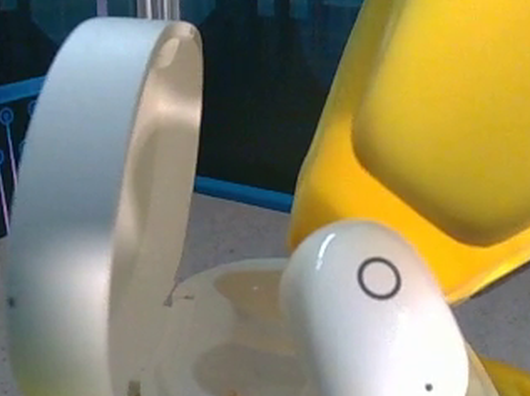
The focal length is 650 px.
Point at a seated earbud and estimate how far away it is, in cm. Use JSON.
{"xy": [368, 313], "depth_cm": 6.1}
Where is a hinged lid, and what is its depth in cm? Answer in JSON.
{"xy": [107, 164], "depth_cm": 5.0}
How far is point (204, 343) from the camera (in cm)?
7.0
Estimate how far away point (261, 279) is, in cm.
8.7
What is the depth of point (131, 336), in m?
0.067
